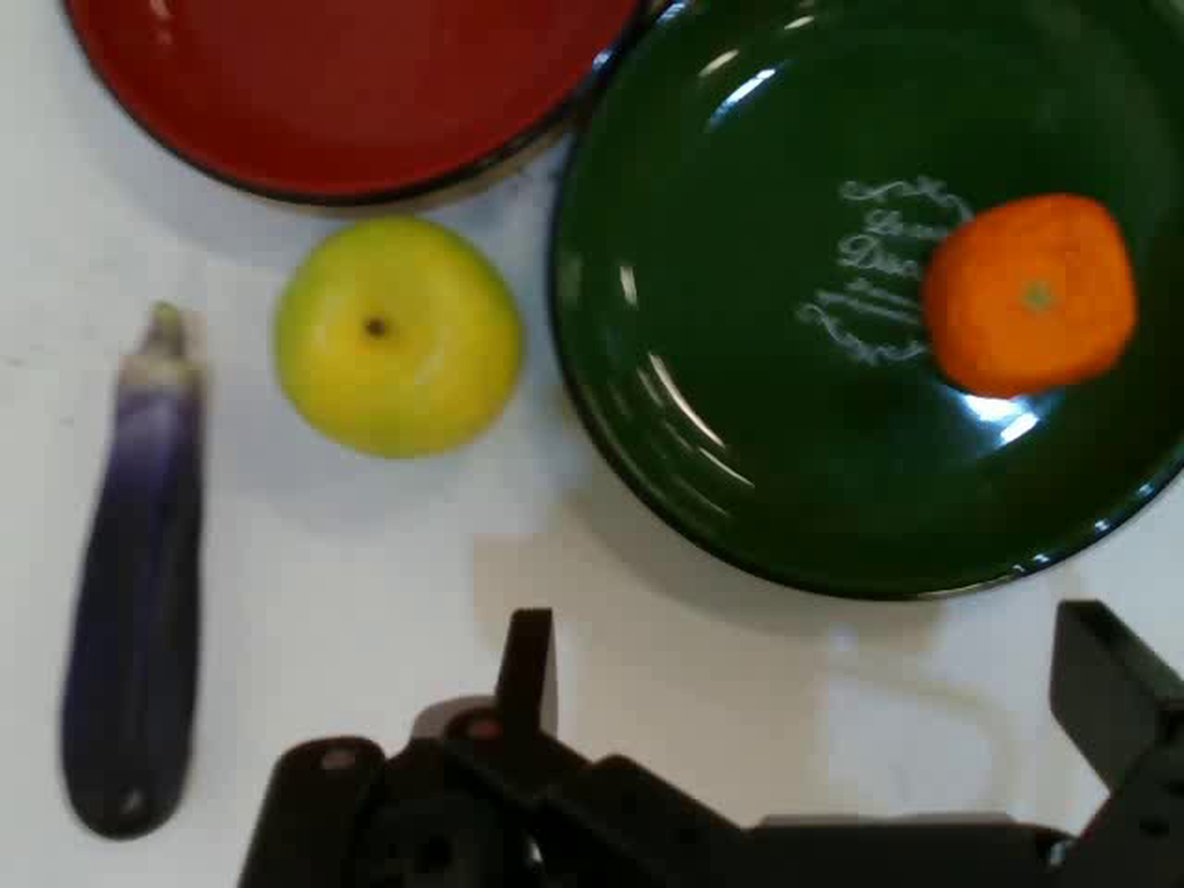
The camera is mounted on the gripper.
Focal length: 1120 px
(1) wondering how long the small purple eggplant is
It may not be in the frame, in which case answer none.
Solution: Looks like 20.9 cm.
